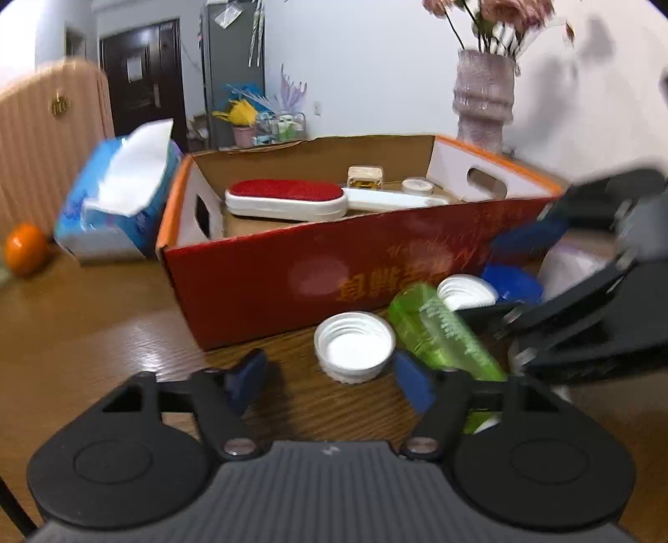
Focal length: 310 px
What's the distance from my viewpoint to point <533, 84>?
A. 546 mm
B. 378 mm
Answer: A.
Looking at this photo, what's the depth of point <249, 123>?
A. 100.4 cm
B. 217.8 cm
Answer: B.
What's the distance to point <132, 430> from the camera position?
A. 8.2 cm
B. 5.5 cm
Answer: B.
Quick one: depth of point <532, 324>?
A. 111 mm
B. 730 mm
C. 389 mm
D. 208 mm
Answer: A.
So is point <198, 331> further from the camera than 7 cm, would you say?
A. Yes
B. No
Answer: A.
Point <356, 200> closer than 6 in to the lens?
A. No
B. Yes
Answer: A.
